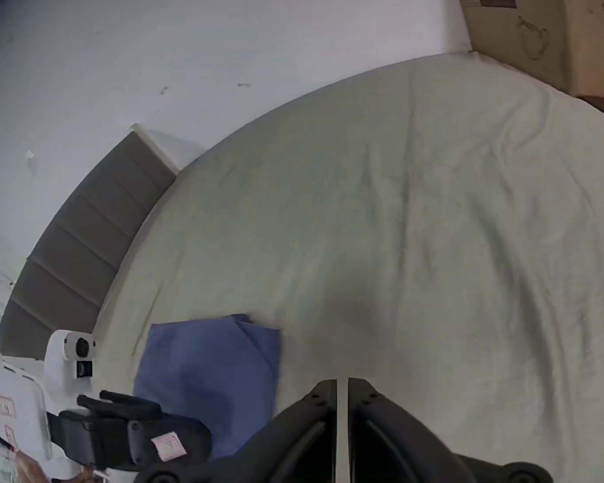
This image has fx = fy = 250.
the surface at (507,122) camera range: 11.1in
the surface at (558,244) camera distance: 5.8in
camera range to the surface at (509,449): 3.3in
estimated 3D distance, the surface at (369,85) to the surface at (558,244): 27.6in
